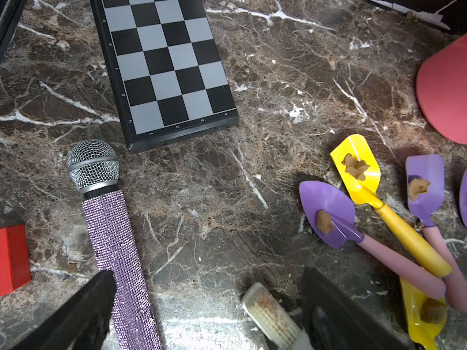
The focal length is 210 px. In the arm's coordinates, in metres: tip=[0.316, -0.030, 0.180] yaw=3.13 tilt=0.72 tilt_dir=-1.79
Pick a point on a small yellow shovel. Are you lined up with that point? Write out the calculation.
Small yellow shovel: pixel (354, 146)
Going straight down, the gripper lands at: (181, 236)
Offset right in the image ≈ 0.246 m
Offset up in the image ≈ 0.114 m
Image right, in the arm's axes = (cos(yaw), sin(yaw)) = (cos(3.13), sin(3.13)) = (-1.000, 0.012)
Image up, in the arm's axes = (-sin(yaw), cos(yaw)) = (-0.012, -1.000)
Move = offset right * image right + offset up * image up = 0.246 * (-1.000, 0.012) + 0.114 * (-0.012, -1.000) = (-0.247, -0.111) m
New position = tip + move = (0.316, -0.030) + (-0.247, -0.111) = (0.069, -0.141) m
Length of the move = sqrt((-0.247)^2 + (-0.111)^2) = 0.271 m
Lined up (within 0.02 m)? 0.271 >= 0.02, so no
